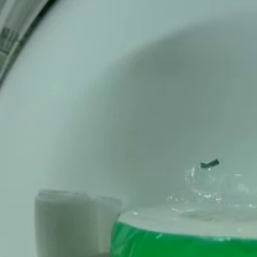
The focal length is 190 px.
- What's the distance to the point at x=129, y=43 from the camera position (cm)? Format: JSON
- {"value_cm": 25.8}
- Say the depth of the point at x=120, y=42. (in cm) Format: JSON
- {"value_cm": 27.7}
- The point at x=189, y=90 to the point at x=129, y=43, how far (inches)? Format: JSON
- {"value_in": 5.5}
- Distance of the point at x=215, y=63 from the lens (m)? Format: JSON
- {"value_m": 0.144}
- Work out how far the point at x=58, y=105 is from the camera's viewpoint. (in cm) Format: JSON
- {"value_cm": 37.2}
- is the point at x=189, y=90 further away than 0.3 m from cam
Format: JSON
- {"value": false}
